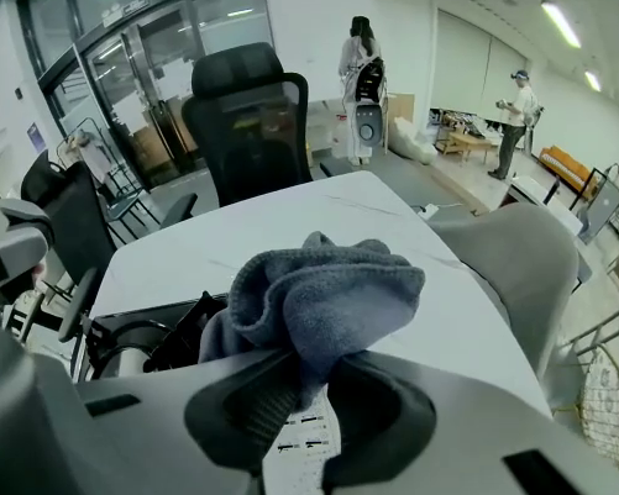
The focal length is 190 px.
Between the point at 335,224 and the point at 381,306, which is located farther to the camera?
the point at 335,224

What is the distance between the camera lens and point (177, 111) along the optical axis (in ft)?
6.575

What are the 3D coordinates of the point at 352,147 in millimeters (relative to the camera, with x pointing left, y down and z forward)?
(-496, -1175, 2013)

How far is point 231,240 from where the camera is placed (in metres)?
0.331

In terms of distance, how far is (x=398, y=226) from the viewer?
300 millimetres

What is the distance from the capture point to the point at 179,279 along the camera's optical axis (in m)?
0.286

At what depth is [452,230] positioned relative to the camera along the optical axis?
456 mm

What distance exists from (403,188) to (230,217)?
1.927 m

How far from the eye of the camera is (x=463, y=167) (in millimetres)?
2364

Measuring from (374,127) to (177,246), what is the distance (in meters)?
2.084

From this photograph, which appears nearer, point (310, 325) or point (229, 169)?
point (310, 325)

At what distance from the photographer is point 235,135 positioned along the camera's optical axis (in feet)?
2.279

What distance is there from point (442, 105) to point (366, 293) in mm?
4272

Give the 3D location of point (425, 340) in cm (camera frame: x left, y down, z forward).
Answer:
(-13.3, 10.6, 17.8)

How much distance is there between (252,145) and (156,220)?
1946 millimetres

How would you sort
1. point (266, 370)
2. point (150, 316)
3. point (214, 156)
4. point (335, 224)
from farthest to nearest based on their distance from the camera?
point (214, 156) > point (335, 224) > point (150, 316) > point (266, 370)

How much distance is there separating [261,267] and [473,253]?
2.005ft

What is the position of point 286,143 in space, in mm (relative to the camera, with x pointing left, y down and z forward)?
(104, -453, 758)

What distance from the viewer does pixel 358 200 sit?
0.358 m

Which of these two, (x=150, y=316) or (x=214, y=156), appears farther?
(x=214, y=156)

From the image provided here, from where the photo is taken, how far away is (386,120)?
2.057 metres

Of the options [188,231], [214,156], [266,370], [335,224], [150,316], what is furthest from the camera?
[214,156]

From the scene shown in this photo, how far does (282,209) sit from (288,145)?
54.3cm
